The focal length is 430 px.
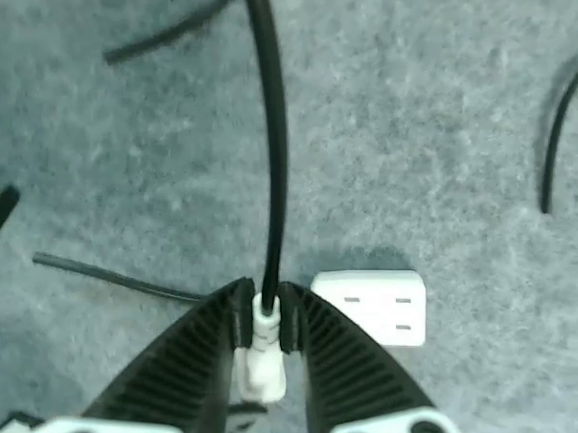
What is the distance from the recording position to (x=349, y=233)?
19.9 centimetres

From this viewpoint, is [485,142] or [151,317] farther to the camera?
[151,317]

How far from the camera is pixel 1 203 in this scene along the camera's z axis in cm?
12.3

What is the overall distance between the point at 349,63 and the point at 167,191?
4.07 inches

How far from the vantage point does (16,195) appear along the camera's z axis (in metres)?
0.13

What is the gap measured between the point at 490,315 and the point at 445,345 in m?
0.02

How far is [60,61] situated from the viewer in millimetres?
209

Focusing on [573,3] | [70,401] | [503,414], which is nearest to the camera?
[573,3]

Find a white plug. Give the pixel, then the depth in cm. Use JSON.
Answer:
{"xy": [262, 351], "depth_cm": 12.2}

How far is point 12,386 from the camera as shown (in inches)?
9.30

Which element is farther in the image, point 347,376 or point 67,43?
point 67,43

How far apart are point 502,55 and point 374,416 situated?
0.536 feet

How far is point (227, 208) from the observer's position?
8.13 inches

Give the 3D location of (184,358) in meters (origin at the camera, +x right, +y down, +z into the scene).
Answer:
(-0.022, 0.030, 0.093)

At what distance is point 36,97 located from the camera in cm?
21.3

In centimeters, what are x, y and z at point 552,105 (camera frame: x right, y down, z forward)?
(11.1, -4.7, 18.0)

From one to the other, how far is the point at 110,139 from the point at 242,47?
77mm

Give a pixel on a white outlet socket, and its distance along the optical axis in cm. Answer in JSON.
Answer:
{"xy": [370, 309], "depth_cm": 18.3}

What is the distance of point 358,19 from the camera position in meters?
0.19
